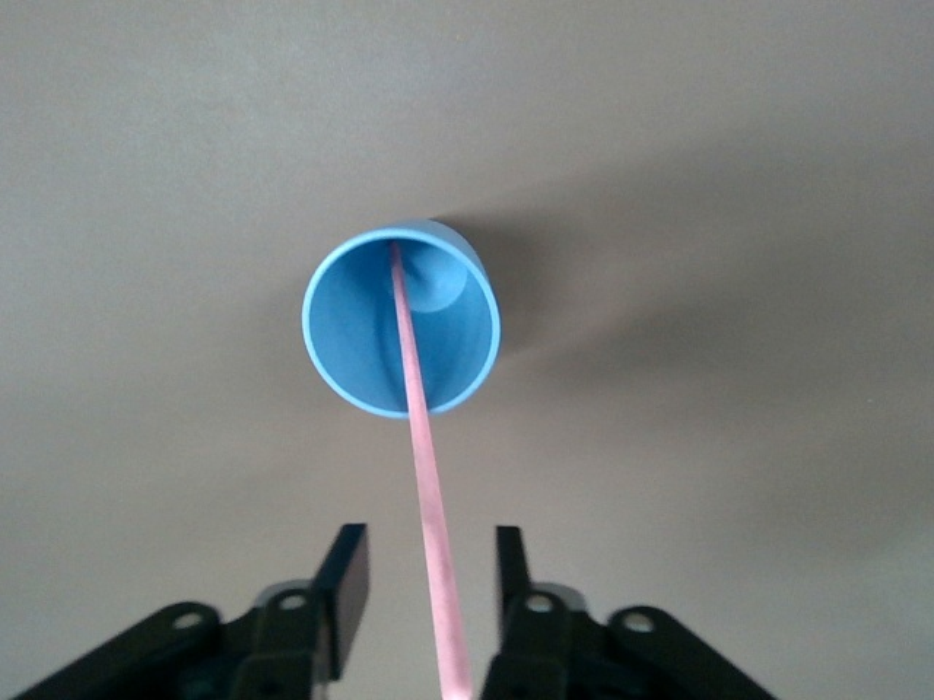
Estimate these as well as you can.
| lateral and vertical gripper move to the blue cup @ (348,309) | left by 45 millimetres / up by 68 millimetres |
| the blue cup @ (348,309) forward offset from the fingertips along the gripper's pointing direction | 106 millimetres |
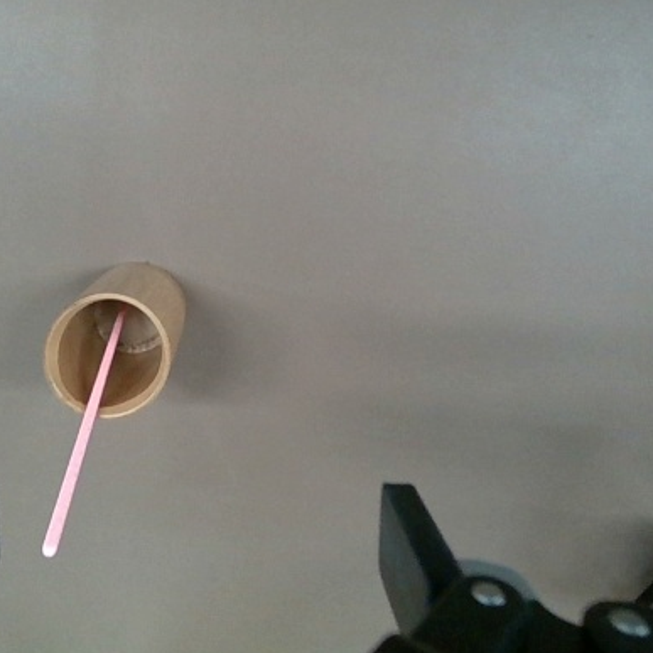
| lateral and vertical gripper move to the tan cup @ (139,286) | left by 55 millimetres / up by 8 millimetres |
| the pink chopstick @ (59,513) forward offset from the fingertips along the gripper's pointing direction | 186 millimetres |
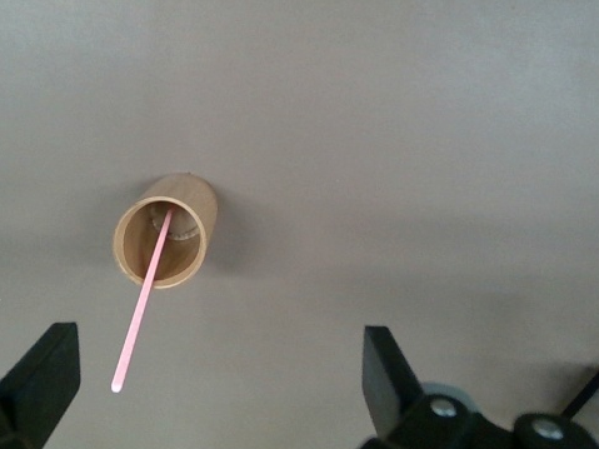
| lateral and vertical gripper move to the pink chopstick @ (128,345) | left by 86 millimetres / down by 104 millimetres |
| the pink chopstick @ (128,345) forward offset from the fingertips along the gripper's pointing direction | 192 millimetres |
